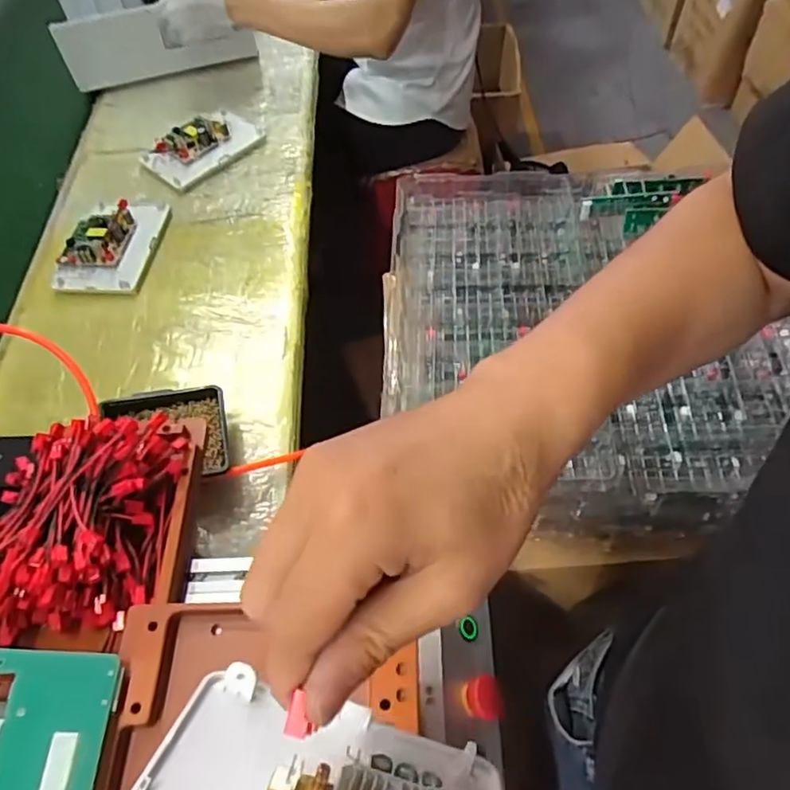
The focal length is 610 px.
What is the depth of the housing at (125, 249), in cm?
89.3
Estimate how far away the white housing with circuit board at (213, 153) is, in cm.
102.0
